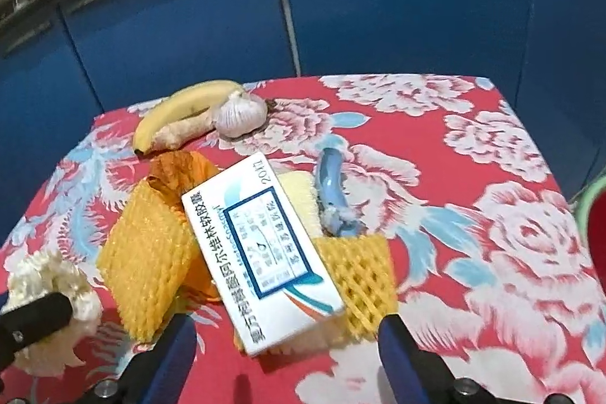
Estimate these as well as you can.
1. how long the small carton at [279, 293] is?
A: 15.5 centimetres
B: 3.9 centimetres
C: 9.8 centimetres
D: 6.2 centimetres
C
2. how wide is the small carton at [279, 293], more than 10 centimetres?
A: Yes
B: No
B
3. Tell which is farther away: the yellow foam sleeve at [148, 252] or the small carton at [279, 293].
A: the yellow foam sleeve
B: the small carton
A
